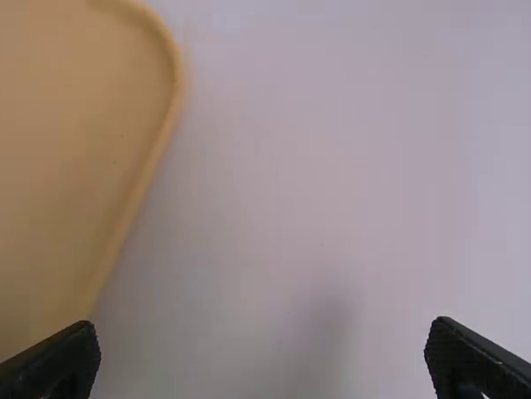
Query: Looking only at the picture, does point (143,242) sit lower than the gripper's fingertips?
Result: no
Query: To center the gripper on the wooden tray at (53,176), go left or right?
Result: left
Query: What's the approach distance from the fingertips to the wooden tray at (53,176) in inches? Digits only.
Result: 1.5
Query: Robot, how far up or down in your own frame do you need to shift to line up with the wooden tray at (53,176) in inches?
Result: up: 1.3
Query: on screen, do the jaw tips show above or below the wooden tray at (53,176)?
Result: below
